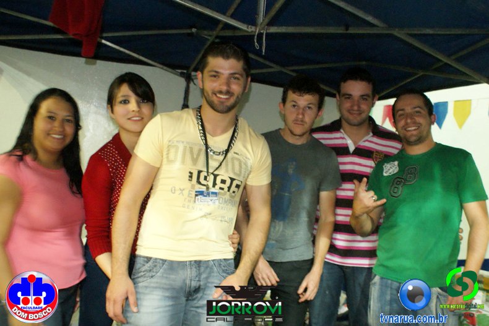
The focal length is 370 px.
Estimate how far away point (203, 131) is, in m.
1.250
